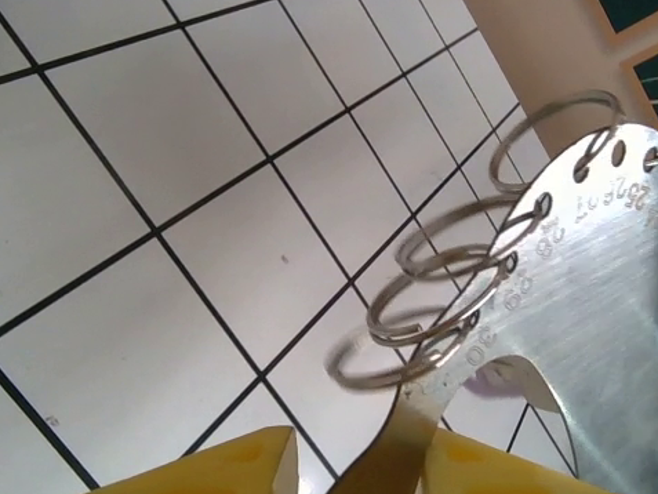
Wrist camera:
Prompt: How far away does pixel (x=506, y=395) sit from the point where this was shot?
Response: 18.3in

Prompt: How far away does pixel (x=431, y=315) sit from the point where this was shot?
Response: 16.8in

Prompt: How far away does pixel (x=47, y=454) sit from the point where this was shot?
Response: 9.2in

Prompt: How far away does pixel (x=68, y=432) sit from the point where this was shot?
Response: 9.5in

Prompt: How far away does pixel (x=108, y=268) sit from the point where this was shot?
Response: 10.8in

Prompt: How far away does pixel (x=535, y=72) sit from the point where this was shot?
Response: 26.5in

